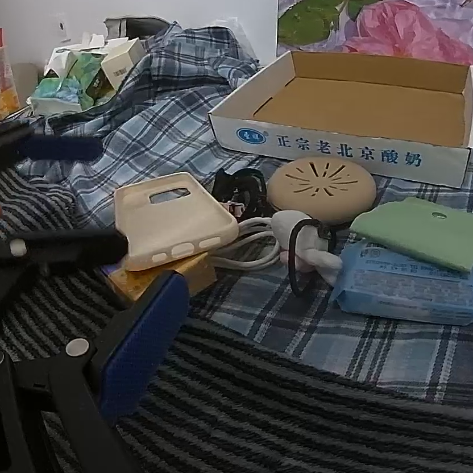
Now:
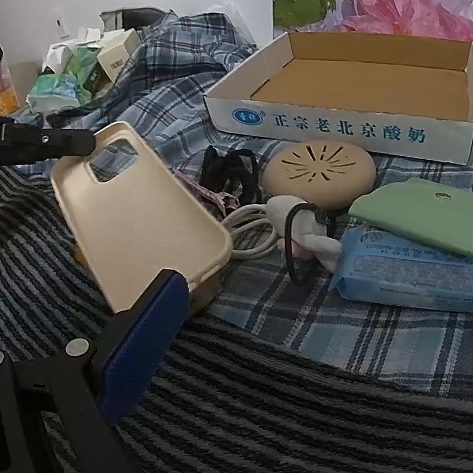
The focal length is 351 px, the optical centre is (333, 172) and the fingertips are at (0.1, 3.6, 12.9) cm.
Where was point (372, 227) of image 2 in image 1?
[371, 243]
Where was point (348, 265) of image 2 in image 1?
[348, 279]
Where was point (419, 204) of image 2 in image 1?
[417, 222]
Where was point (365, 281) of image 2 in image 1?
[364, 294]
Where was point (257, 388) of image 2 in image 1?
[261, 393]
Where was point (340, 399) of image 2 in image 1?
[342, 405]
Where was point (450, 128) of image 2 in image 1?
[445, 153]
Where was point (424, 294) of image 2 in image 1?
[421, 308]
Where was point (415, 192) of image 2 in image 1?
[412, 211]
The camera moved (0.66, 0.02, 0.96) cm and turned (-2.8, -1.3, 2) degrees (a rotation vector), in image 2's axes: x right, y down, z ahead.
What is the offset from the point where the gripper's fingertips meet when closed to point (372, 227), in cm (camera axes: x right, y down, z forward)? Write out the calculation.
Match in image 1: (371, 243)
Lens distortion: small
Corrected for the turn = (371, 243) rotated by (2.8, 1.3, -2) degrees = (381, 224)
Shift in x = 381 - 372 = 9 px, too small to triangulate
Depth by eye ≈ 18.1 cm
Right of the camera = (x - centre x) * depth / focal length = (372 - 333) * 18.1 / 351 = 2.0 cm
Down from the camera = (y - centre y) * depth / focal length = (227 - 172) * 18.1 / 351 = 2.8 cm
Offset = (right, down, depth) - fingertips = (2.0, 2.8, 18.1) - (0.1, 3.6, 12.9) = (1.9, -0.8, 5.2) cm
Would the fingertips close on that exact spot? no
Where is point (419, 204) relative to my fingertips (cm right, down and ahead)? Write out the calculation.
Match in image 1: (417, 222)
Lens distortion: small
Corrected for the turn = (417, 222) rotated by (2.8, 1.3, -2) degrees = (426, 202)
Shift in x = 426 - 419 = 7 px, too small to triangulate
Depth by eye ≈ 18.9 cm
Right of the camera ≈ 4.8 cm
Down from the camera ≈ 1.8 cm
Offset = (right, down, depth) - fingertips = (4.8, 1.8, 18.9) - (0.1, 3.6, 12.9) = (4.7, -1.8, 6.0) cm
Would the fingertips close on that exact spot? no
